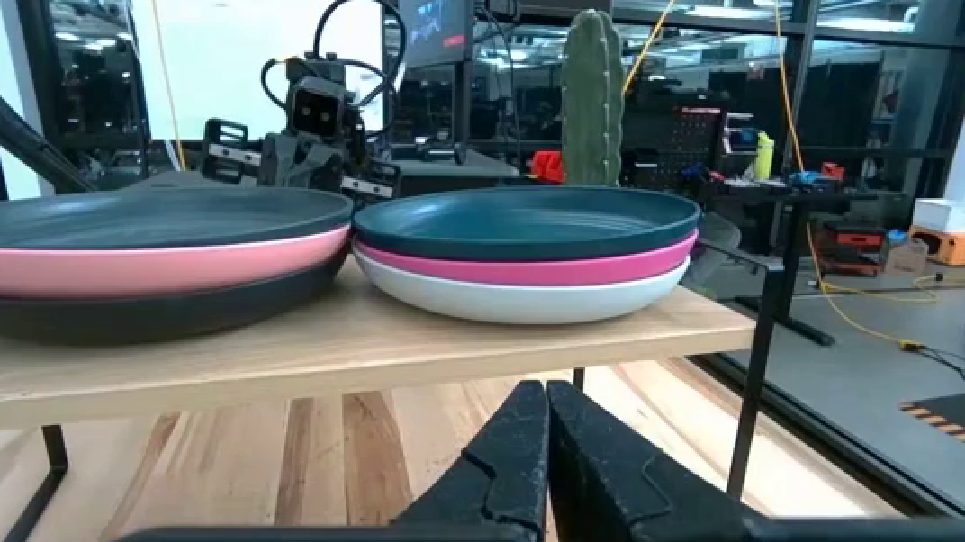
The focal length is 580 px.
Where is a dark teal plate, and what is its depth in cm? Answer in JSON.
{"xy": [501, 224], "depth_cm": 39.7}
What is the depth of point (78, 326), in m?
0.23
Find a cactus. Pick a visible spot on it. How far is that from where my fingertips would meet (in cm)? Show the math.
Where the fingertips would meet: pixel (550, 402), depth: about 10.9 cm
Cactus: pixel (593, 51), depth: about 60.1 cm
Forward = object depth - fingertip depth = 60.1 - 10.9 = 49.2 cm
Right of the fingertips: about 9.2 cm
Down from the fingertips: about -27.8 cm
Straight-line distance = sqrt(forward^2 + right^2 + down^2) = sqrt(49.2^2 + 9.2^2 + (-27.8)^2) = 57.3 cm
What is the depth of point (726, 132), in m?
2.48
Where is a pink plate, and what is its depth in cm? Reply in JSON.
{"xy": [623, 267], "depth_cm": 26.5}
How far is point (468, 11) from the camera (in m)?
1.02
